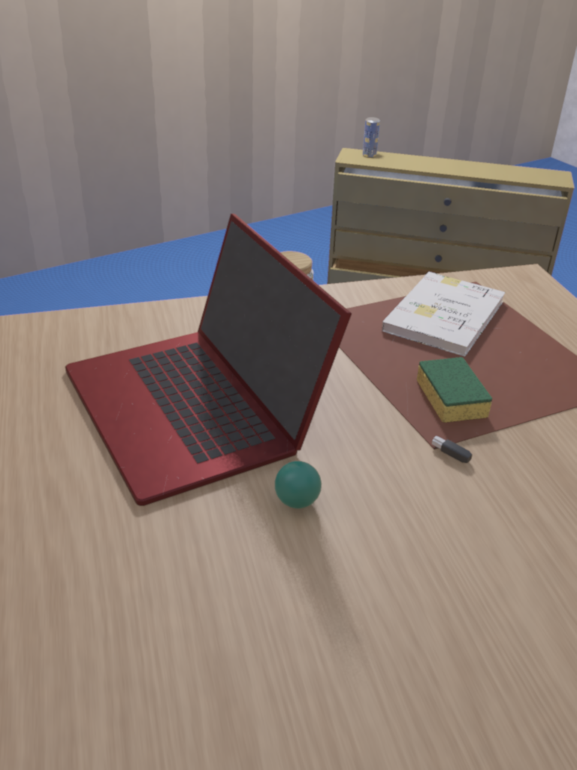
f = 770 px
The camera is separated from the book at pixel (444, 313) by 50.5 inches.
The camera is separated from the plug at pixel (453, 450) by 39.4 inches.
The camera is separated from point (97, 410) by 41.4 inches.
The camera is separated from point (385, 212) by 111.0 inches.
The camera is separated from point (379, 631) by 30.9 inches.
